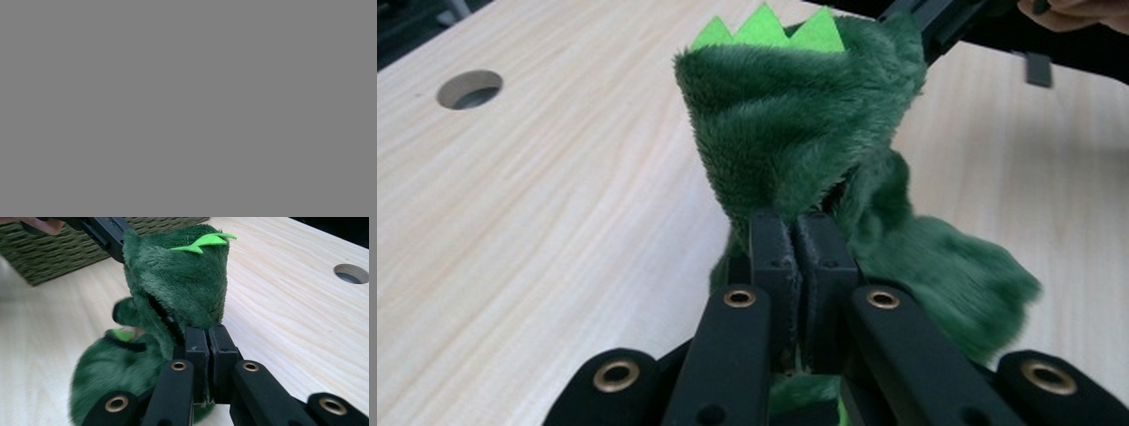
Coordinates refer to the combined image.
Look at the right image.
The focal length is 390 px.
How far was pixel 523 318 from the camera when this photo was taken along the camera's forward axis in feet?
0.69

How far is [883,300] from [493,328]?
21.9 centimetres

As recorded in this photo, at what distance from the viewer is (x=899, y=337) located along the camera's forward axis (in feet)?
0.20

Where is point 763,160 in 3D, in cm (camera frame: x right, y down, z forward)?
(0.3, -1.5, 10.8)

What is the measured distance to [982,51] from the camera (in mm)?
359

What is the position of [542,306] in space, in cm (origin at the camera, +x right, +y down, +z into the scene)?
(-11.8, 5.2, 21.5)

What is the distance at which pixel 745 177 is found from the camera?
112mm

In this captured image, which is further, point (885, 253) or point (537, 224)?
point (537, 224)

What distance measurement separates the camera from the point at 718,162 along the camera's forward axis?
113mm

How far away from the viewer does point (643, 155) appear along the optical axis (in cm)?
27.8

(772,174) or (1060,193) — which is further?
(1060,193)

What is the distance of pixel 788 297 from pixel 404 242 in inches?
10.77

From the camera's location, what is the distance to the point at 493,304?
21.5 centimetres

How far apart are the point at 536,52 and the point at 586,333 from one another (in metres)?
0.27

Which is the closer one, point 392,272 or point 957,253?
point 957,253

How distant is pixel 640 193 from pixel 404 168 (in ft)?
0.56

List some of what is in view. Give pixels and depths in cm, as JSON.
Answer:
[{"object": "plush fabric", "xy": [794, 114], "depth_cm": 11.6}]

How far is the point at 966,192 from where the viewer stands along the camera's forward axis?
0.27 m
